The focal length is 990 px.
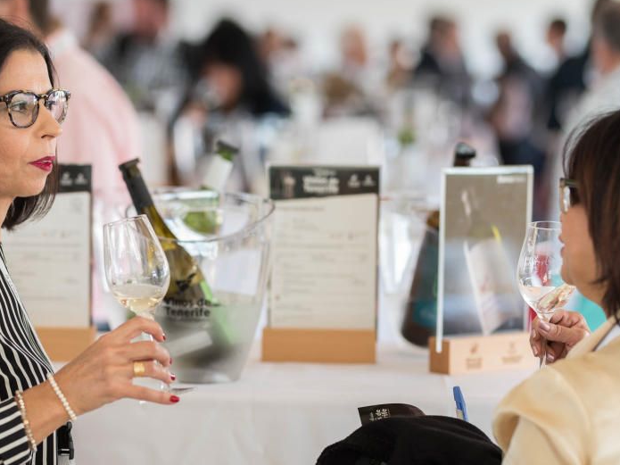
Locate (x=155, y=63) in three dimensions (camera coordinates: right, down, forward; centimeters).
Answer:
(-119, -130, 766)

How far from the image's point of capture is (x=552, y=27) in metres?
7.87

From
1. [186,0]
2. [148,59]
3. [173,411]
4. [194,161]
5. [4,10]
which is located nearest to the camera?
[173,411]

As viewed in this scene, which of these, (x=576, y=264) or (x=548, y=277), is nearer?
(x=576, y=264)

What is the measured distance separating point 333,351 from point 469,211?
35 cm

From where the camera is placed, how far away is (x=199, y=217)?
1.80 metres

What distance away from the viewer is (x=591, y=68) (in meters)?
6.83

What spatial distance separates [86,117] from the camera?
2.81m

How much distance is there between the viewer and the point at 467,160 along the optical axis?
1807 mm

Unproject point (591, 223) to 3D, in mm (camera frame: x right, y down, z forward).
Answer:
(299, -9, 1053)

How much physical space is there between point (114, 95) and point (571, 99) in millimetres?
4490

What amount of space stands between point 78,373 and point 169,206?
2.27 feet

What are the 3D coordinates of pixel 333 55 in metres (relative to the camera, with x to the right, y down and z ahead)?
(0.25, -1.92, 10.82)

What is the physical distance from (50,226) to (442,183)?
711mm

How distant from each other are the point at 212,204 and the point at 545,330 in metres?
0.69

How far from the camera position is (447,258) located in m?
1.74

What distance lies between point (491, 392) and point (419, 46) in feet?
27.7

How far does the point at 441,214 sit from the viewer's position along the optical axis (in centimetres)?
172

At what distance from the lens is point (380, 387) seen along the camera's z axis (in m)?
1.64

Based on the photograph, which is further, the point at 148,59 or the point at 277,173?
the point at 148,59

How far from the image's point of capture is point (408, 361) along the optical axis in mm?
1836

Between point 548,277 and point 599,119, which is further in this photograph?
point 548,277

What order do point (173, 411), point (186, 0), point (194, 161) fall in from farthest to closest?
1. point (186, 0)
2. point (194, 161)
3. point (173, 411)
